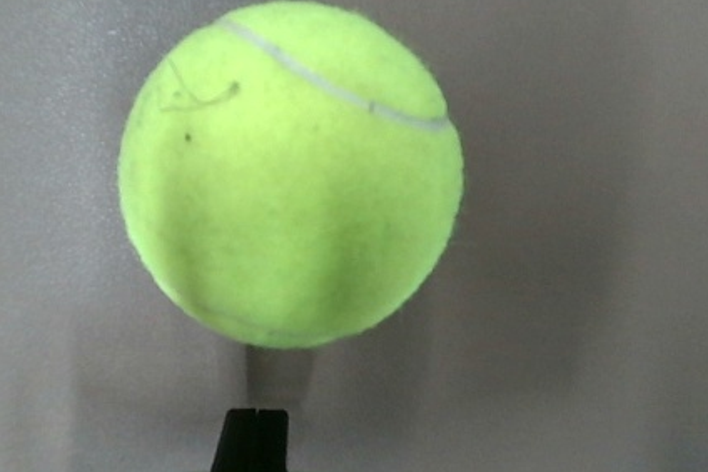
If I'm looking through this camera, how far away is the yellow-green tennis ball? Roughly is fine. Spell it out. ten centimetres
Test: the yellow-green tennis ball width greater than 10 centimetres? no
